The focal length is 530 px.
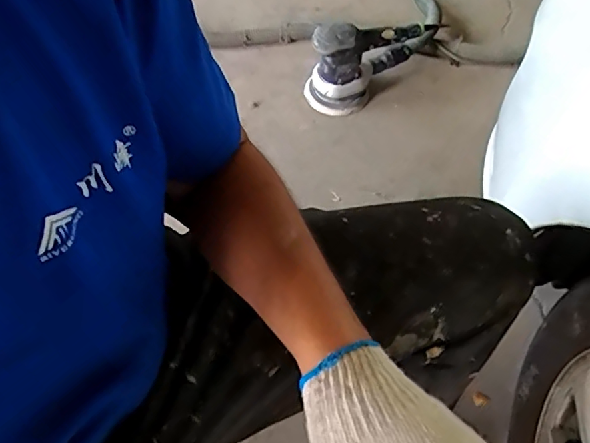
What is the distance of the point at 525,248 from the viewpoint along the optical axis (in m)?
0.45

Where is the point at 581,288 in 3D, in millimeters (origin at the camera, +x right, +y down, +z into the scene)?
(341, 80, 626)

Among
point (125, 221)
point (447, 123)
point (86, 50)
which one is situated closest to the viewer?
point (86, 50)

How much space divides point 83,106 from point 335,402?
19.1 cm

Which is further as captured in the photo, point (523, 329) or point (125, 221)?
point (523, 329)

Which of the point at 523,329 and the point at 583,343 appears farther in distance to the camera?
the point at 523,329

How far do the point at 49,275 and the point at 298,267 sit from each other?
0.14 m

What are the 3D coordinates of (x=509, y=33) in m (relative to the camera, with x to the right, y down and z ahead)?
(0.491, -0.432, 1.205)

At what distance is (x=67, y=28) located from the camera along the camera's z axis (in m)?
0.23

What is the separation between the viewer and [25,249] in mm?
258

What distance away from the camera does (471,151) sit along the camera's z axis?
3.798 feet

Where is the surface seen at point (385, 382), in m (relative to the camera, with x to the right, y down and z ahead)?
(0.046, 0.081, 0.264)

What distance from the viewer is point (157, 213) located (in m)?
0.35

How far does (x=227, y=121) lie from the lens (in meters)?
0.39

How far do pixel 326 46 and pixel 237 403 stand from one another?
77.8cm

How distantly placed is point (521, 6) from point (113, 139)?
1.24 metres

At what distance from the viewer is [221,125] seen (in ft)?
1.24

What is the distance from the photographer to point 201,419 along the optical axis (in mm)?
436

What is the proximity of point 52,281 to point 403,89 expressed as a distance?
1.06 meters

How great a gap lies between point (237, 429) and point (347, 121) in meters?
0.82

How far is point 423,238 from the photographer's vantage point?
1.506 feet

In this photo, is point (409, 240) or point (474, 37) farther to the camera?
point (474, 37)

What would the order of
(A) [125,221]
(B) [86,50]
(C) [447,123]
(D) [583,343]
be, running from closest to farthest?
(B) [86,50] < (A) [125,221] < (D) [583,343] < (C) [447,123]
